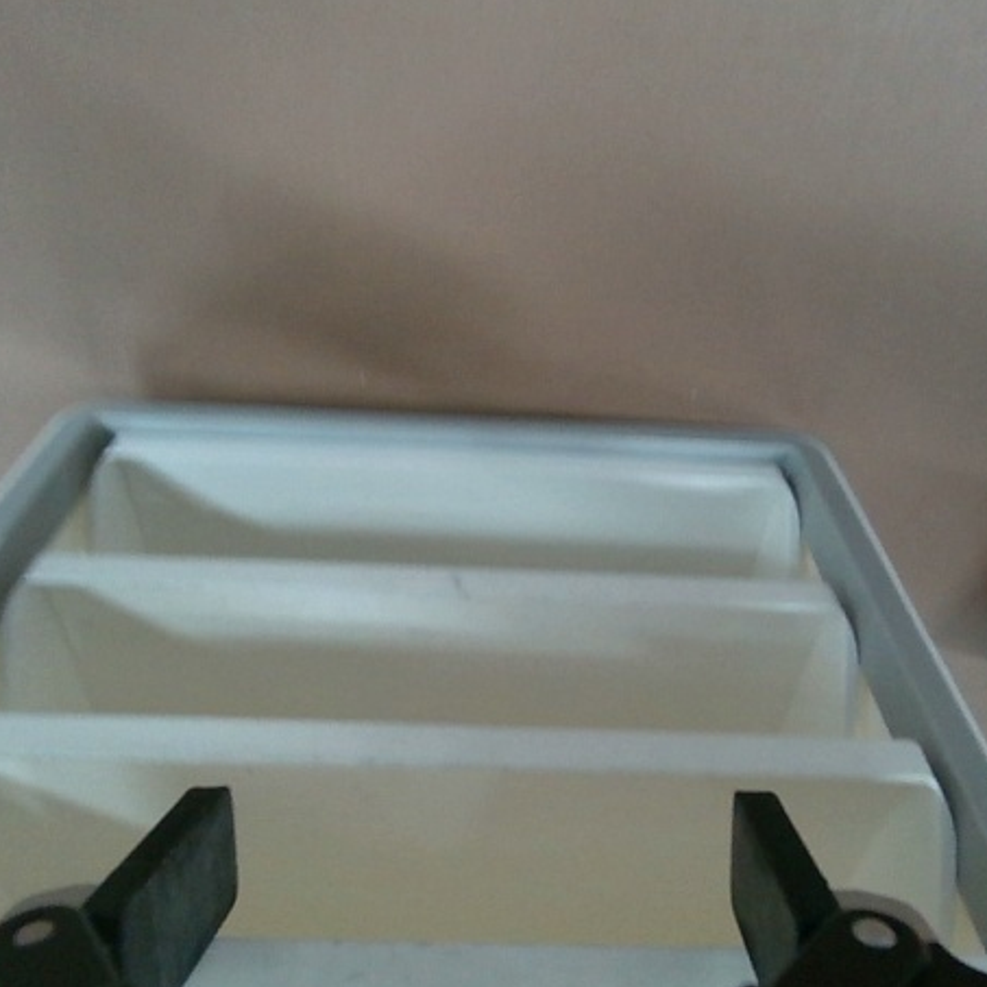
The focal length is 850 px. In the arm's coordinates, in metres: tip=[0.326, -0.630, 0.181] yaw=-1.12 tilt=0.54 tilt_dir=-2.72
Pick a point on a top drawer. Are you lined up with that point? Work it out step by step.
Top drawer: pixel (467, 979)
Where the gripper would land: (517, 387)
Offset right in the picture ≈ -0.004 m
Offset up in the picture ≈ -0.022 m
Picture right, in the arm's axes = (cos(yaw), sin(yaw)) = (cos(-1.12), sin(-1.12)) = (0.436, -0.900)
Picture up, in the arm's axes = (-sin(yaw), cos(yaw)) = (0.900, 0.436)
Move = offset right · picture right + offset up · picture up = -0.004 · (0.436, -0.900) + (-0.022) · (0.900, 0.436) = (-0.022, -0.006) m
Target = tip + move = (0.326, -0.630) + (-0.022, -0.006) = (0.304, -0.636) m
Length of the move = √((-0.022)² + (-0.006)²) = 0.023 m
Lined up (within 0.02 m)? 0.023 ≥ 0.02, so no
